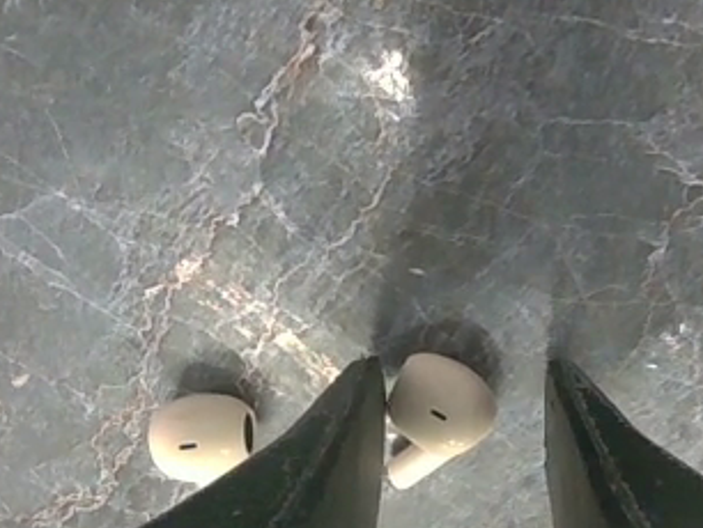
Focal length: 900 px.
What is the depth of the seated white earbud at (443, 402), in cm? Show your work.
Physical size ≈ 1.8 cm
Endpoints: (443, 356), (443, 462)
Apparent size = 462 - 356 = 106 px
Distance = focal length * physical size / apparent size = 900 * 1.8 / 106 = 15.3 cm
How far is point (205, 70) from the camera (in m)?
0.131
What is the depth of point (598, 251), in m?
0.138
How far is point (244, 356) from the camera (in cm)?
15.8
